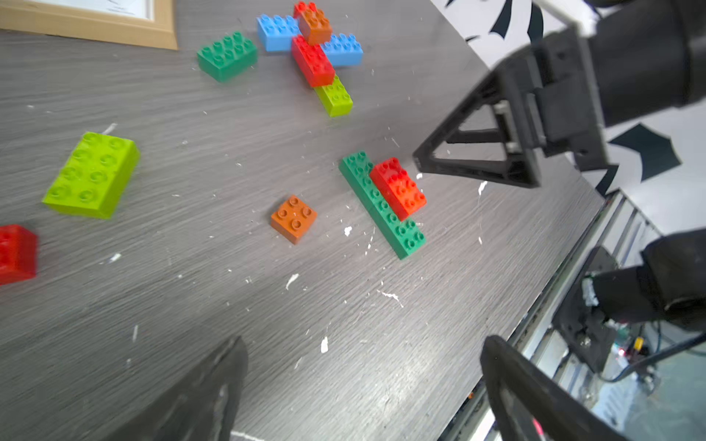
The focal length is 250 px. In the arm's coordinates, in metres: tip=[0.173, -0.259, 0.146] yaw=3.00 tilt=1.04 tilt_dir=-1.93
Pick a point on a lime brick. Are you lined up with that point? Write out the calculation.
Lime brick: pixel (86, 189)
Going straight down, the gripper lands at: (304, 359)
Offset right in the image ≈ -0.180 m
Offset up in the image ≈ 0.105 m
Image right, in the arm's axes = (cos(yaw), sin(yaw)) = (cos(3.00), sin(3.00)) = (-0.990, 0.141)
Image up, in the arm's axes = (-sin(yaw), cos(yaw)) = (-0.141, -0.990)
Move = offset right * image right + offset up * image up = -0.180 * (-0.990, 0.141) + 0.105 * (-0.141, -0.990) = (0.163, -0.129) m
Goal = tip + move = (0.173, -0.259) + (0.163, -0.129) = (0.336, -0.388) m
Length of the move = sqrt(0.163^2 + (-0.129)^2) = 0.208 m
Lined up (within 0.02 m)? 0.208 >= 0.02, so no
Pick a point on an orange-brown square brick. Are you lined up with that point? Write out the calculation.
Orange-brown square brick: pixel (292, 219)
Going straight down, the gripper lands at: (304, 359)
Offset right in the image ≈ -0.027 m
Offset up in the image ≈ 0.108 m
Image right, in the arm's axes = (cos(yaw), sin(yaw)) = (cos(3.00), sin(3.00)) = (-0.990, 0.141)
Image up, in the arm's axes = (-sin(yaw), cos(yaw)) = (-0.141, -0.990)
Move = offset right * image right + offset up * image up = -0.027 * (-0.990, 0.141) + 0.108 * (-0.141, -0.990) = (0.012, -0.111) m
Goal = tip + move = (0.173, -0.259) + (0.012, -0.111) = (0.185, -0.370) m
Length of the move = sqrt(0.012^2 + (-0.111)^2) = 0.112 m
Lined up (within 0.02 m)? 0.112 >= 0.02, so no
